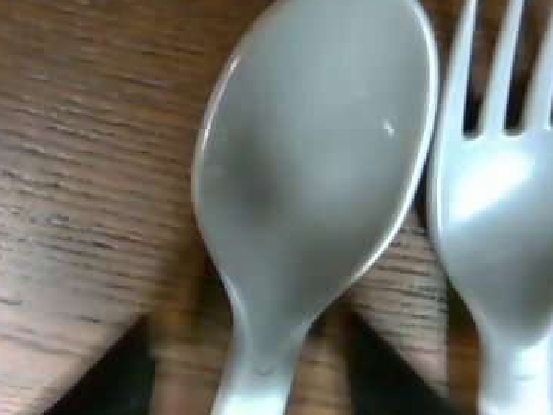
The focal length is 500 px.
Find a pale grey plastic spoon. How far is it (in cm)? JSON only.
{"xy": [311, 146], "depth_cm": 7.0}
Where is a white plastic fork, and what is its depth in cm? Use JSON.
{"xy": [513, 196], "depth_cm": 7.4}
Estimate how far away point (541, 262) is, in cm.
7.9
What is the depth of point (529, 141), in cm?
7.1
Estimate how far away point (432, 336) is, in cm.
9.7
